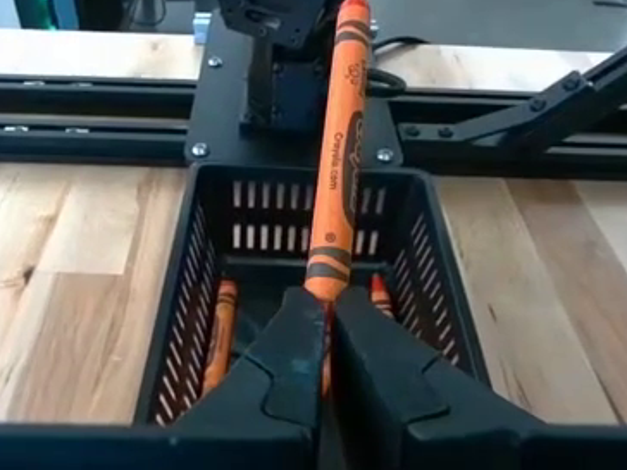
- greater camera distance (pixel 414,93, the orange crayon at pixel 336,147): Pixel 414,93.
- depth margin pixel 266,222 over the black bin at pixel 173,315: 0.078 m.
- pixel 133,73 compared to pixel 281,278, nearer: Pixel 281,278.
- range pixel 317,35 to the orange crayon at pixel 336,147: 0.188 m.
